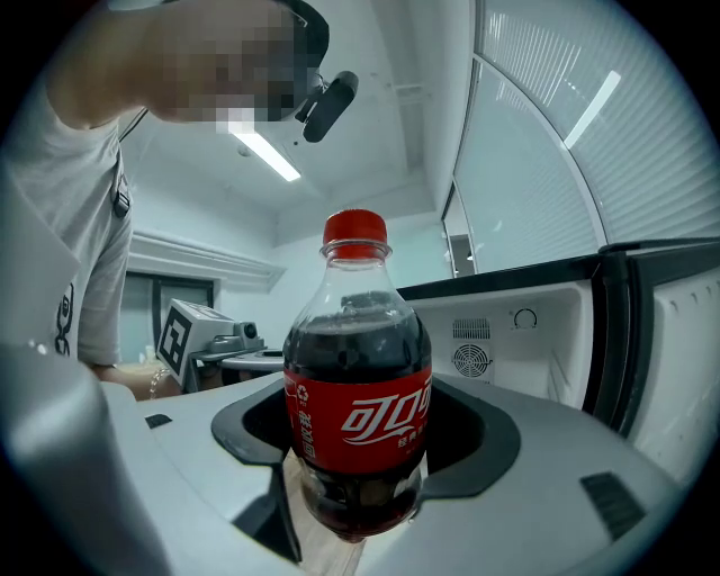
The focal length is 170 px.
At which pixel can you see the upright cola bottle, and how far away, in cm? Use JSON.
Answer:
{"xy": [357, 412], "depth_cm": 5.9}

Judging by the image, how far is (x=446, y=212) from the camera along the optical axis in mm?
2087

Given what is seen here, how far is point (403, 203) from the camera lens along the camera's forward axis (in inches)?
98.68

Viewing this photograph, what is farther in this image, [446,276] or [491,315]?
[446,276]

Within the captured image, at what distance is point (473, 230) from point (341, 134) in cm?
205.1

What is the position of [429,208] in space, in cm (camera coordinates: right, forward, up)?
(105.1, 238.0, 121.0)

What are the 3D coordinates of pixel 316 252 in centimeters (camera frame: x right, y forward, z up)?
(-75.3, 281.4, 59.0)

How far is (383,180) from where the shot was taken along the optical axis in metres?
2.647

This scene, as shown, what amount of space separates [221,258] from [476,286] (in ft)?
9.133

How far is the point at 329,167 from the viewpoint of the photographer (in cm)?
236.3

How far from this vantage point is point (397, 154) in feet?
7.001

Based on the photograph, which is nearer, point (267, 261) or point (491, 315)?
point (491, 315)

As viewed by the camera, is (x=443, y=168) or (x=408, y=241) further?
(x=408, y=241)

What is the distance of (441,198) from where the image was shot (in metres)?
1.943

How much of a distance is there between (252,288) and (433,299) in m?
3.198

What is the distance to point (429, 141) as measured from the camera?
5.626 ft

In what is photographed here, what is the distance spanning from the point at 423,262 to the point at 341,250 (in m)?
2.439

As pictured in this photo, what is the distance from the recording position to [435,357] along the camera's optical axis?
409mm
